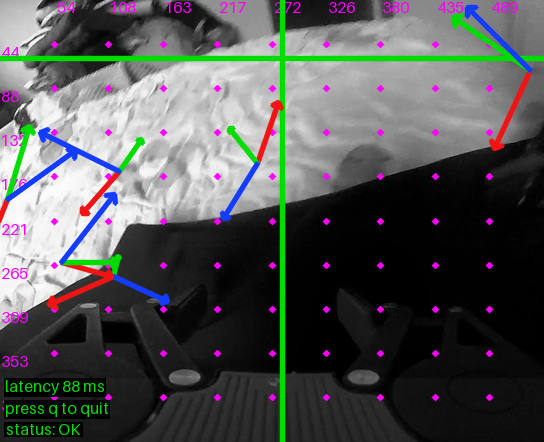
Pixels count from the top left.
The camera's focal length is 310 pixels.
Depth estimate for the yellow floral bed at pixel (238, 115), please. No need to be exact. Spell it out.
Three hundred twenty-one millimetres.

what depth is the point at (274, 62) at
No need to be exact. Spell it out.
Four hundred twenty-two millimetres.

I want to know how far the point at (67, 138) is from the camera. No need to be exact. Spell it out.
Four hundred twenty-six millimetres.

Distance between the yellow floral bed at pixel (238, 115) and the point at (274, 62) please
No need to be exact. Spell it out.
One hundred sixty-eight millimetres.

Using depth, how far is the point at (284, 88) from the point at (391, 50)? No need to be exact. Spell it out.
One hundred ninety-eight millimetres.

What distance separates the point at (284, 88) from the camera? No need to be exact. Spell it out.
Three hundred forty-nine millimetres.

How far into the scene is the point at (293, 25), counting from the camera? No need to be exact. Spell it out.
One thousand nine hundred eighty millimetres.

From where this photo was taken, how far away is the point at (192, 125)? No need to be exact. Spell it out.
Three hundred thirty-one millimetres.

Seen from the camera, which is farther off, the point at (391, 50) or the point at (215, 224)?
The point at (391, 50).

